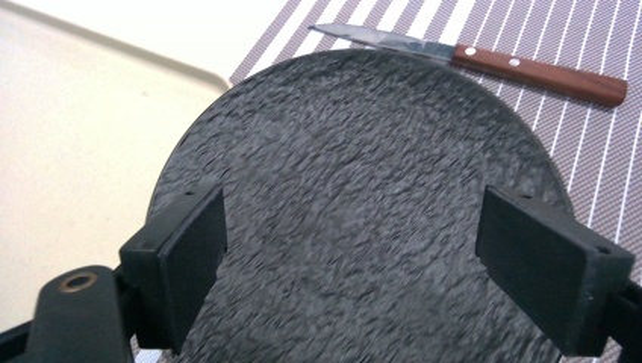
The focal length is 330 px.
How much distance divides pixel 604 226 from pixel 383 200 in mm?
113

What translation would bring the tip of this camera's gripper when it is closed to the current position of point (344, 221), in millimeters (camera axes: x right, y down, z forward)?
(4, 15, 60)

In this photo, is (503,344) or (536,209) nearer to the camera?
(536,209)

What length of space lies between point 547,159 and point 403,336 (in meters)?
0.11

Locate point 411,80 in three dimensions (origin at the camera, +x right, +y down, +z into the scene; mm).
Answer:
(53, -59, 192)

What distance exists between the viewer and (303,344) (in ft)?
0.49

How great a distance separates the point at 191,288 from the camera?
0.247 feet

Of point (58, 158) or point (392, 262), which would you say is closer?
point (392, 262)

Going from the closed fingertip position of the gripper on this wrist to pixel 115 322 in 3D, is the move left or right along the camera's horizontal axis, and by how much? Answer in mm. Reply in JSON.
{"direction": "left", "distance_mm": 41}

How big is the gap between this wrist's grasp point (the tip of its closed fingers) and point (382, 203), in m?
0.07

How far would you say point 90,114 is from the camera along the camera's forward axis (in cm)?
23.6

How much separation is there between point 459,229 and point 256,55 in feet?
0.61

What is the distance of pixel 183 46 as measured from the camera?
0.844ft

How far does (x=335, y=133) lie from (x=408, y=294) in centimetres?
9.5

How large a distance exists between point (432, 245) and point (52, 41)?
33.4 cm

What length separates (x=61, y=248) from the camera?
19.5 centimetres

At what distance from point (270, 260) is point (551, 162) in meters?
0.15

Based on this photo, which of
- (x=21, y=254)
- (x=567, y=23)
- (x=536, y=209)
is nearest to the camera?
(x=536, y=209)

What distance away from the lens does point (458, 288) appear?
151 millimetres

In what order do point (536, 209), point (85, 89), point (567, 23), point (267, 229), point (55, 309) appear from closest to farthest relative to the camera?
point (55, 309), point (536, 209), point (267, 229), point (567, 23), point (85, 89)

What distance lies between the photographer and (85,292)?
59 mm

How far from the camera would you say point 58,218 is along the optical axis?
0.20m

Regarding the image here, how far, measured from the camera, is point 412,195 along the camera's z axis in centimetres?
17.3

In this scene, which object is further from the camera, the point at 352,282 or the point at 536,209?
the point at 352,282

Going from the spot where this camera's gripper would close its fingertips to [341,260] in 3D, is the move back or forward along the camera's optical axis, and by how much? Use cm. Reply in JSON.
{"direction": "forward", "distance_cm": 5.2}

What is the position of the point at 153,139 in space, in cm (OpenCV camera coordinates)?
(-11.2, -2.8, 22.0)

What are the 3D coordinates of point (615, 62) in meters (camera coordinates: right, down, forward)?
(0.184, -0.074, 0.204)
